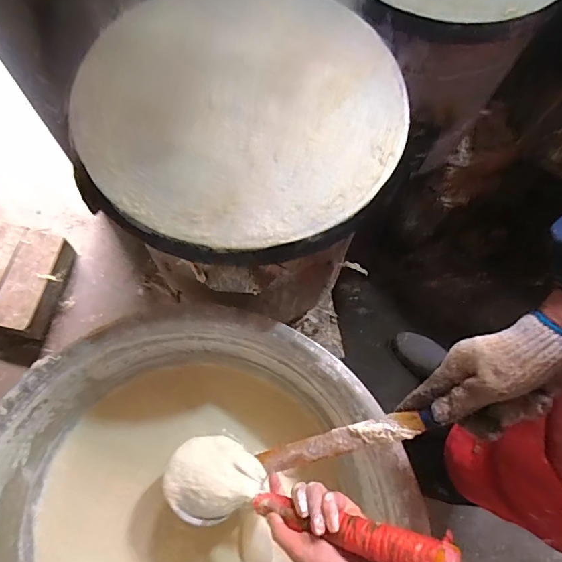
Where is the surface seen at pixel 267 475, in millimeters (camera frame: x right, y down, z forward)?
(-17, 236, 524)

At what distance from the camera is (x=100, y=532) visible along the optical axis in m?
0.63

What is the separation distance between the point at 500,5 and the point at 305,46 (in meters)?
0.30

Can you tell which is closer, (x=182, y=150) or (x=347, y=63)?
(x=182, y=150)

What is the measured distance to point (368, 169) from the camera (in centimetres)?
49.5

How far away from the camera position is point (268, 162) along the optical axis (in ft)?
1.59

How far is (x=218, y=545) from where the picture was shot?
0.64 metres

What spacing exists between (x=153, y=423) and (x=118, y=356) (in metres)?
0.12

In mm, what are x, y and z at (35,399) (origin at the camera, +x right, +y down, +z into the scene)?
(-328, 158, 571)

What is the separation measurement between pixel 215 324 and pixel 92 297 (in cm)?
97.8

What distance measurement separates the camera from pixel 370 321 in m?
1.42

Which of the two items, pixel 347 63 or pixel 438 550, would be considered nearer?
pixel 438 550

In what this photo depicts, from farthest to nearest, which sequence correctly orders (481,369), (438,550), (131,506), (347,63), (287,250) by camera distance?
1. (131,506)
2. (347,63)
3. (287,250)
4. (481,369)
5. (438,550)

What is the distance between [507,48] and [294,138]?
0.41m

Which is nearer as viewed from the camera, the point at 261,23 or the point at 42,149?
the point at 261,23

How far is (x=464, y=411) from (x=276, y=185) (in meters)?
0.29

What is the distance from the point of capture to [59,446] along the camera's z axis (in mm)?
658

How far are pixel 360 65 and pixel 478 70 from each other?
0.29m

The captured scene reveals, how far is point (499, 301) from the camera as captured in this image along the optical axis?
1.54m

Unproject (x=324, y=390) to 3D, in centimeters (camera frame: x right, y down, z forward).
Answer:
(5.9, 15.0, 59.7)

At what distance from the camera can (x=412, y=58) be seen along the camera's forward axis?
0.68m

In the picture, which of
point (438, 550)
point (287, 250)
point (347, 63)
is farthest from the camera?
point (347, 63)

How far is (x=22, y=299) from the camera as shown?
4.236 ft
